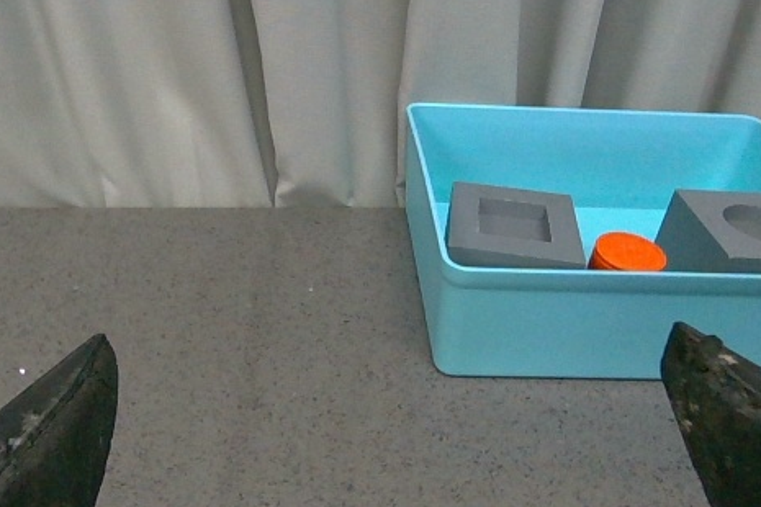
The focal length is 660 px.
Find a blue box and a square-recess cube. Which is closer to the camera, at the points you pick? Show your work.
Blue box: pixel (496, 319), depth: about 41.1 cm
Square-recess cube: pixel (501, 228), depth: about 47.2 cm
Compare the depths: 41.1 < 47.2
Answer: blue box
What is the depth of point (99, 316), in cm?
49.5
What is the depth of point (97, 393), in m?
0.09
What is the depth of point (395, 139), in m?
0.61
